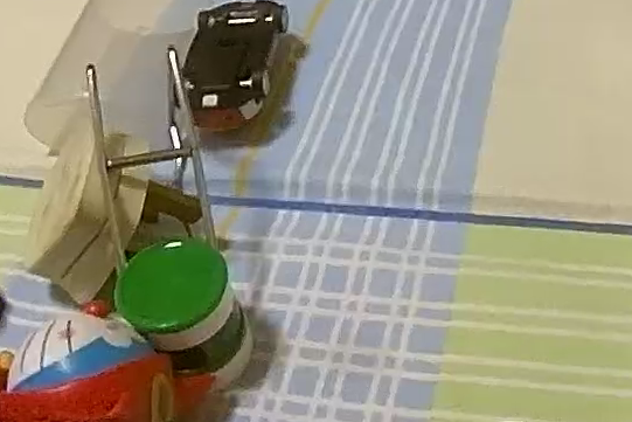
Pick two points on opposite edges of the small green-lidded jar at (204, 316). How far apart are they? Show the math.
True size ≈ 4.1 cm
Edge pixels: (136, 253), (249, 358)
Size in pixels = √((249 - 136)² + (358 - 253)²) = 154 px
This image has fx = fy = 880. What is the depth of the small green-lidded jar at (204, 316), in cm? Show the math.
Distance = focal length · true size / size in pixels = 880 · 4.1 / 154 = 23.4 cm
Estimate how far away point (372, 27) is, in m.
0.334
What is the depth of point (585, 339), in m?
0.228
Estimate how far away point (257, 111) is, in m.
0.294
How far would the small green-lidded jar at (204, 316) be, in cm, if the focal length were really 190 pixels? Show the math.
Distance = focal length · true size / size in pixels = 190 · 4.1 / 154 = 5.1 cm
